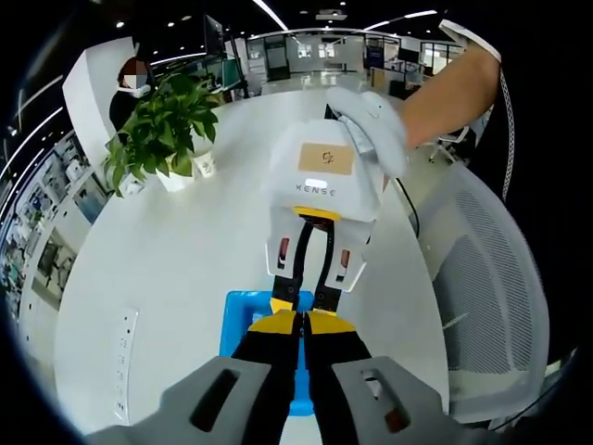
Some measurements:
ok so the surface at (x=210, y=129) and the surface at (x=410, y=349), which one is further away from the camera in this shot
the surface at (x=210, y=129)
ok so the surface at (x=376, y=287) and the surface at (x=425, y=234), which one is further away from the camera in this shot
the surface at (x=425, y=234)
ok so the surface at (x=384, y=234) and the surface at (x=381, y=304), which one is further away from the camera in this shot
the surface at (x=384, y=234)
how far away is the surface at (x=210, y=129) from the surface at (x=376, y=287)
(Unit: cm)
about 57.6 cm
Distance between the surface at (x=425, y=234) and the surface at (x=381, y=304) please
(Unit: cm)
about 18.3 cm
